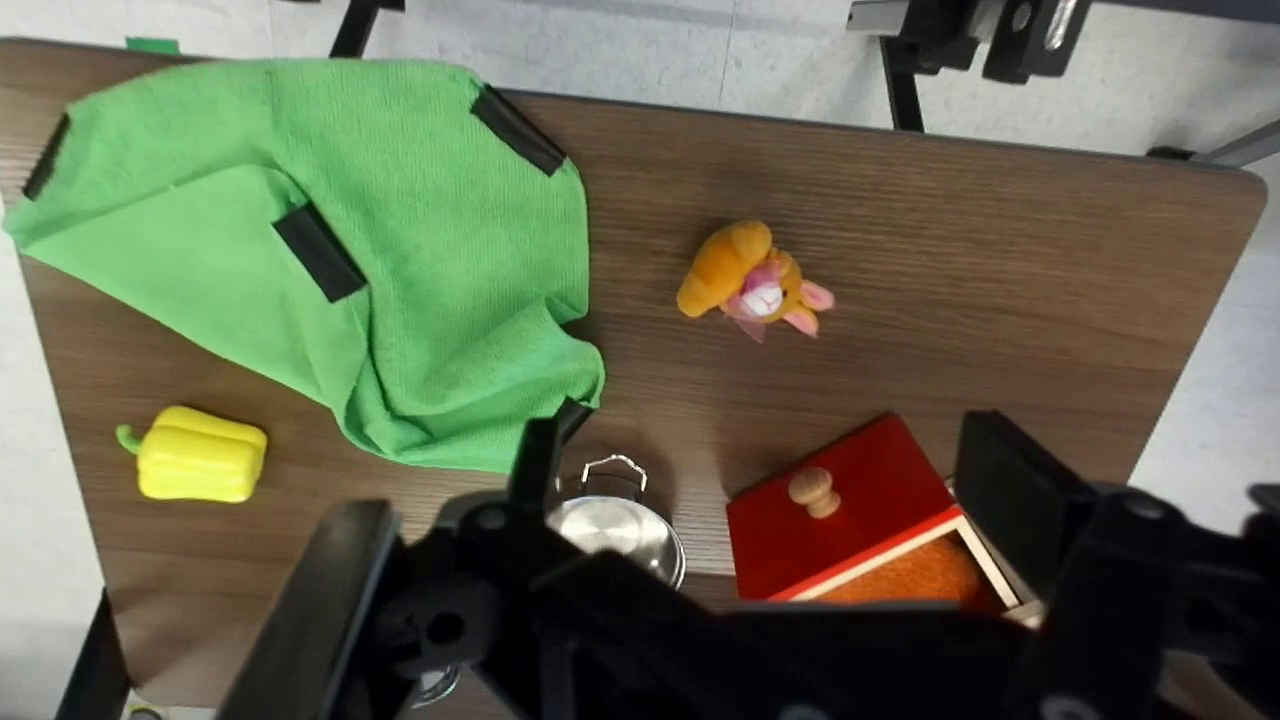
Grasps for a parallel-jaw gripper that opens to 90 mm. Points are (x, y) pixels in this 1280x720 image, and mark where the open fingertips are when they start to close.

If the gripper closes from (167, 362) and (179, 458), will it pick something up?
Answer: No

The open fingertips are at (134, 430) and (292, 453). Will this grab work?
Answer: Yes

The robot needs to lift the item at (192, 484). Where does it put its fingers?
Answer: [[141, 420], [285, 473]]

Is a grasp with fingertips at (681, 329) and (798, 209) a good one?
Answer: Yes

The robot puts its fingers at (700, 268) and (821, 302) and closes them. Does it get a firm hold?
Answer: No

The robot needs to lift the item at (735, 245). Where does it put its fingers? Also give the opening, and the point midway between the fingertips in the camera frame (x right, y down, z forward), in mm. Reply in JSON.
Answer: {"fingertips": [[712, 325], [813, 243]], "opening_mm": 66, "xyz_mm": [63, -39, 378]}

